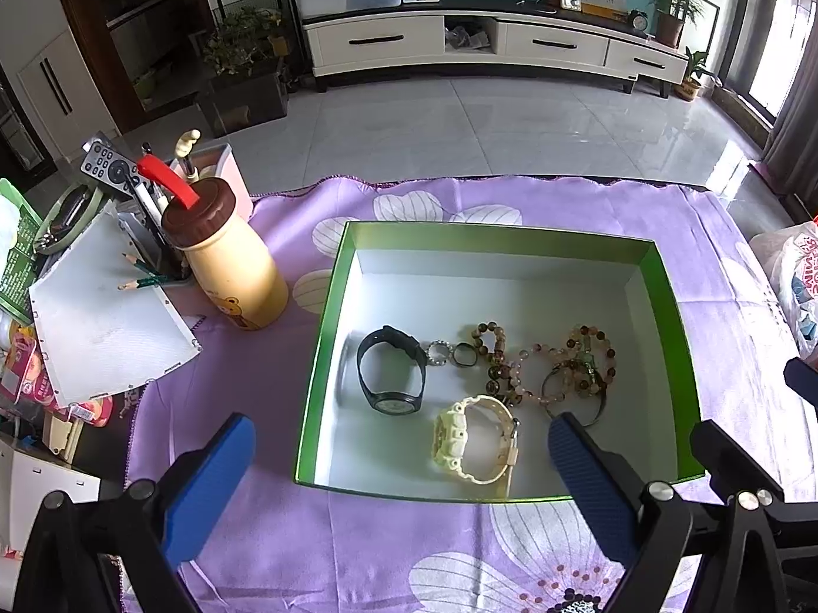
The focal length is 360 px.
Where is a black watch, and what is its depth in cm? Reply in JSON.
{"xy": [398, 404], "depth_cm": 26.8}
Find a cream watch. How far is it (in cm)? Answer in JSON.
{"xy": [451, 436], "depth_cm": 22.8}
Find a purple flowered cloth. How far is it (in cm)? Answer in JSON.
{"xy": [336, 595], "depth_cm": 20.7}
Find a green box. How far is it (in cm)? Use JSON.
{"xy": [428, 280], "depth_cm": 34.1}
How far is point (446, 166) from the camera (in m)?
1.13
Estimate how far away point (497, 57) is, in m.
1.34
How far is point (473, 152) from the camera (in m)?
1.16
